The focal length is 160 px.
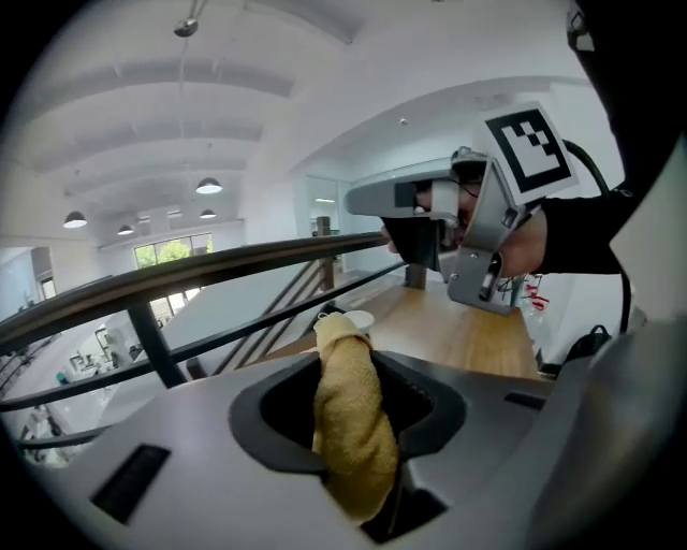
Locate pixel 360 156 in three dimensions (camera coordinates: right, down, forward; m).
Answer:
(0.420, -2.879, 3.411)

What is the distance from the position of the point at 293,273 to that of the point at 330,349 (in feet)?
7.088

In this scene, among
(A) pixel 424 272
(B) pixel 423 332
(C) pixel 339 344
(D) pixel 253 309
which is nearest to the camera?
(C) pixel 339 344

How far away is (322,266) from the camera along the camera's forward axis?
2374 millimetres

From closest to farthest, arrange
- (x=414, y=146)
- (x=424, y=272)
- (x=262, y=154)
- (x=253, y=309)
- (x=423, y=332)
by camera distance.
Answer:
(x=423, y=332) → (x=424, y=272) → (x=253, y=309) → (x=414, y=146) → (x=262, y=154)

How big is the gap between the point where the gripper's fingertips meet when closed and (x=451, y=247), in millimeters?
120

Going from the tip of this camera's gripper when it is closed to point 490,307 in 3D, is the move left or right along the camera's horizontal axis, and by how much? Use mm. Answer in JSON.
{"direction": "right", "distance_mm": 114}

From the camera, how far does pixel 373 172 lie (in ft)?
11.229

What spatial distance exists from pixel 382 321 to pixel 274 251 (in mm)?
409

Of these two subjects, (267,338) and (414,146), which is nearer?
(267,338)

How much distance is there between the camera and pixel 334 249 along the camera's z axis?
2.021 ft

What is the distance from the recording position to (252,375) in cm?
6.9

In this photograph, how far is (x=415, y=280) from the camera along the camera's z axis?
125.5 centimetres

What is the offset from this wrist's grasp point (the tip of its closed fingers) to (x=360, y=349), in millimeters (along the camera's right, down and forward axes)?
(3, -6, -13)

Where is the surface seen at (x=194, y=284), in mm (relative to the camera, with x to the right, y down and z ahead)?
(-356, 23, 309)

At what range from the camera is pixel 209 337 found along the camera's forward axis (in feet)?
1.212

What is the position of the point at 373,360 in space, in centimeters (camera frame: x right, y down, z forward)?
(1.9, 5.5, 9.4)

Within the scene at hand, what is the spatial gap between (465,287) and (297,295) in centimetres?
221.3

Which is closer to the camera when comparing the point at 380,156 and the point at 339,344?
the point at 339,344

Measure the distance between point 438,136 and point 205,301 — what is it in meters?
4.234

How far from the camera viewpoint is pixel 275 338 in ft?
6.405

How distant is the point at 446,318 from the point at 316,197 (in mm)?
3709

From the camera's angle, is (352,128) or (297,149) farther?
(297,149)

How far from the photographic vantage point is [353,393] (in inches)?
2.98

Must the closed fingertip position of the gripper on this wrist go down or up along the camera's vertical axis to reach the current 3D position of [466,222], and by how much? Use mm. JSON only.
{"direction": "up", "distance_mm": 95}

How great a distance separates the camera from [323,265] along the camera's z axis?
2.370 metres
